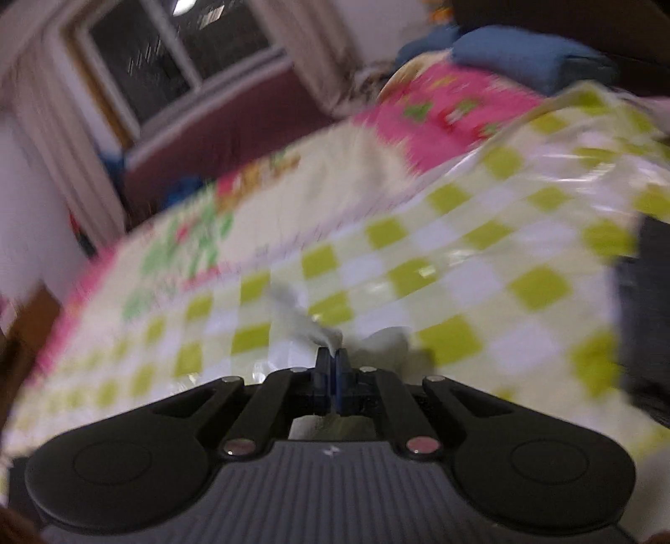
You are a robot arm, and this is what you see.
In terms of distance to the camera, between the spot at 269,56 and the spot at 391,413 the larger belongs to the spot at 269,56.
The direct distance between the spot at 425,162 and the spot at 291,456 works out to 53 centimetres.
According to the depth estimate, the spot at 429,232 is 40 centimetres from the camera.
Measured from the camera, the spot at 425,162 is 49 centimetres away.
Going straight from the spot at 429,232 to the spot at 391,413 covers 36 centimetres.
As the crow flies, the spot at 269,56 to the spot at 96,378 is 200 centimetres.
